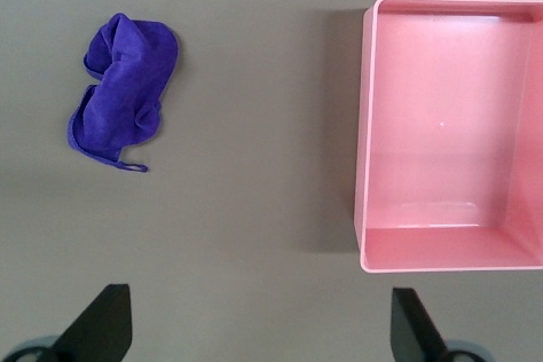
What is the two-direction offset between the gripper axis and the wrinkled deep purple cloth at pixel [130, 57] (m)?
left: 0.172m, up: 0.107m
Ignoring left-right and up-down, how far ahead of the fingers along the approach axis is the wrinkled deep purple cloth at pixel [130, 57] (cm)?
~35.2cm
